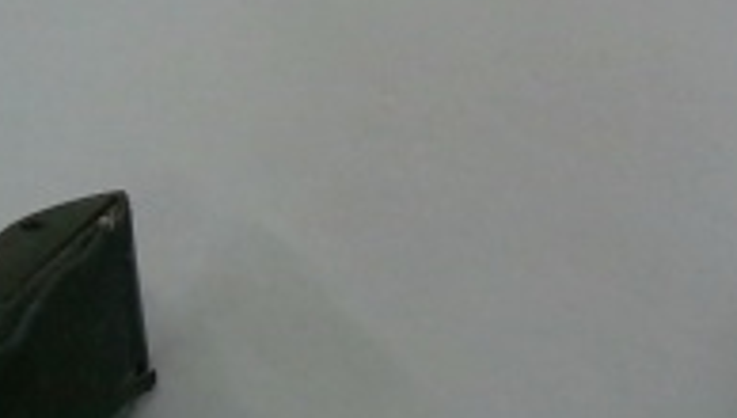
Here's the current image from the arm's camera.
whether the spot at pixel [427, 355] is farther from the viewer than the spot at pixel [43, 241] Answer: yes
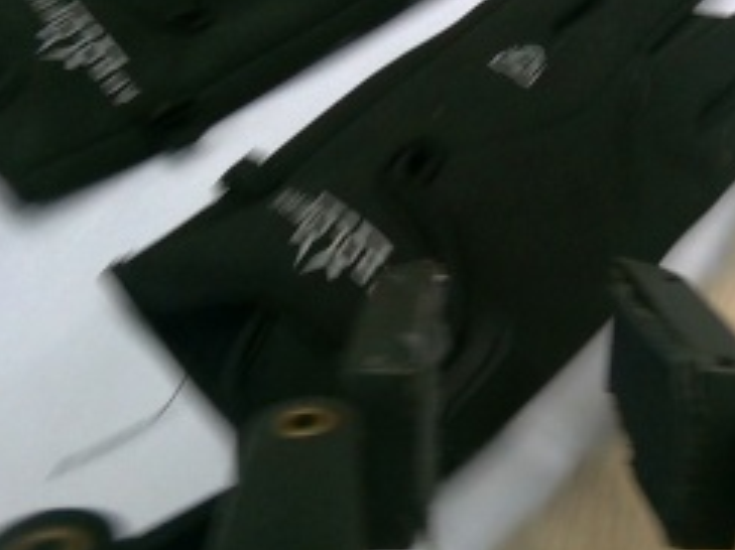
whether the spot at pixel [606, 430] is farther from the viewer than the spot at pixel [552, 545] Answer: yes
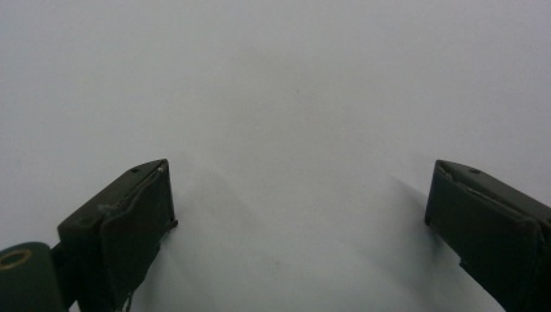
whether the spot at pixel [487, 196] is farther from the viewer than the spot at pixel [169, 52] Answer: no
